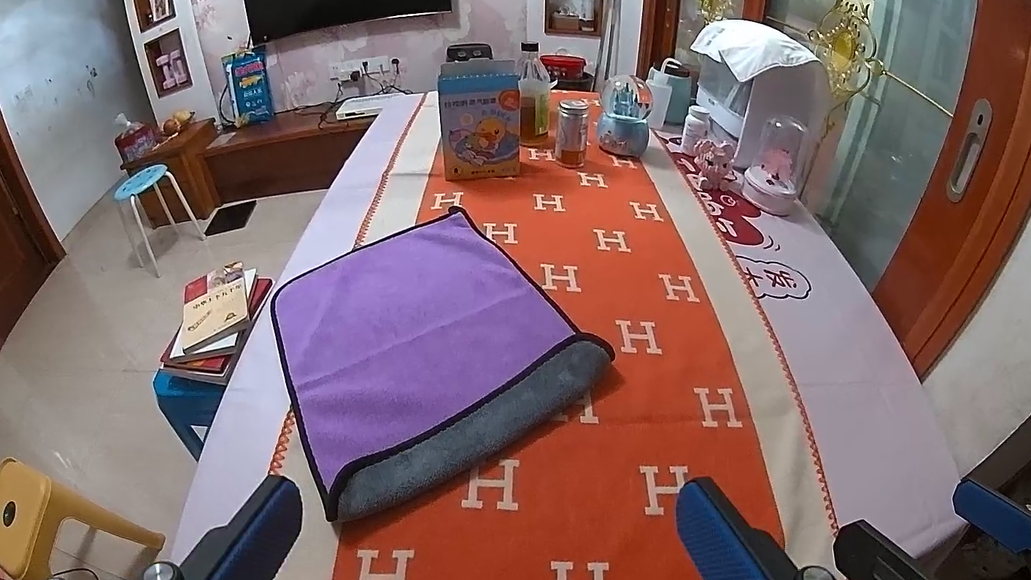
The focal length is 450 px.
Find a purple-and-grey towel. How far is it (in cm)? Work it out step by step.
Pixel: (429, 363)
Opposite edges: (296, 415), (548, 297)
Apparent size = sqrt((548 - 296)**2 + (415 - 297)**2) = 278 px
True size ~ 29.2 cm
Distance = focal length * true size / apparent size = 450 * 29.2 / 278 = 47.3 cm
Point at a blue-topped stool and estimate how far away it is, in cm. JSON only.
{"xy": [144, 184], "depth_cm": 153.5}
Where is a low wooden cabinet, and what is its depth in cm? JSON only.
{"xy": [283, 144], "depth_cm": 196.8}
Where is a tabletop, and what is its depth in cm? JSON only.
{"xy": [816, 385], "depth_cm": 40.7}
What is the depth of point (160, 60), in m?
1.688
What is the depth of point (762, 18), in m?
0.673
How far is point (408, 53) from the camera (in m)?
1.952
